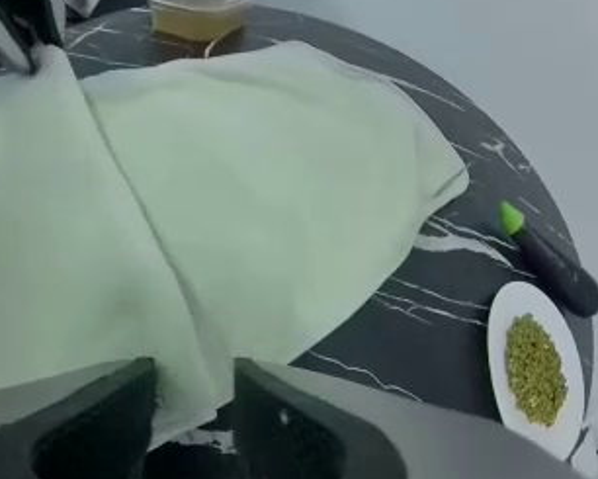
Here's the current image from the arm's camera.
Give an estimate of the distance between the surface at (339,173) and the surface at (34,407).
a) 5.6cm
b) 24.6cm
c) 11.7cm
b) 24.6cm
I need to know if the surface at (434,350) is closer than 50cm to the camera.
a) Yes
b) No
a) Yes
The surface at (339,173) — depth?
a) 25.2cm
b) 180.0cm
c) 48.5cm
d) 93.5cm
a) 25.2cm
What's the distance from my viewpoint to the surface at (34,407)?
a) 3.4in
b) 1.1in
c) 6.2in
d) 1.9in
d) 1.9in
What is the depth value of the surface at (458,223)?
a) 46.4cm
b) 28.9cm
b) 28.9cm
